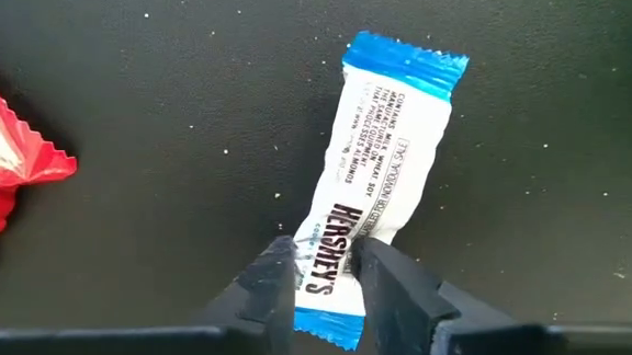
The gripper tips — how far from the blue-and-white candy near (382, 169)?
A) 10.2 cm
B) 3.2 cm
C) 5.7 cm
B
